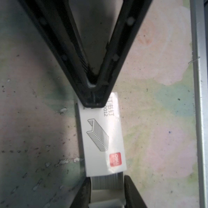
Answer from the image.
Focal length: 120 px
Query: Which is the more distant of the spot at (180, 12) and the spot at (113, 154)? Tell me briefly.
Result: The spot at (180, 12).
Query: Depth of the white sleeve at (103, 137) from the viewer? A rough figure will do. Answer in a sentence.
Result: It's 3 in away.
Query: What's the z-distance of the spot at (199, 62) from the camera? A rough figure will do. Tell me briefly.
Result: Maybe 4 in.
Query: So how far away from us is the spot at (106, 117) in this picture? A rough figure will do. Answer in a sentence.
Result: It's 3 in away.
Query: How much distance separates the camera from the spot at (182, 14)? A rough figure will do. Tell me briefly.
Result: About 5 in.
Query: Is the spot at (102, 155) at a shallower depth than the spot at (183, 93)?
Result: yes
